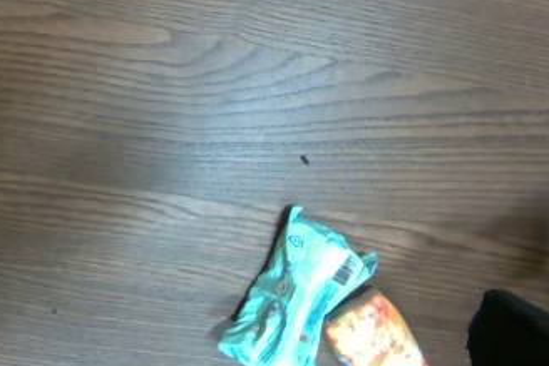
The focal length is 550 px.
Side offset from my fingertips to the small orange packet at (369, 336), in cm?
right 12.0cm
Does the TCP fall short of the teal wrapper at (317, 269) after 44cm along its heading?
no
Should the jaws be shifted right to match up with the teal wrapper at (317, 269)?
yes
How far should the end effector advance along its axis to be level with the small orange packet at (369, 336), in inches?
8.7in
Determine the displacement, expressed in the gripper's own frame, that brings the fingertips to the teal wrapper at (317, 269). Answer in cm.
right 7.9cm / down 19.9cm / forward 23.8cm
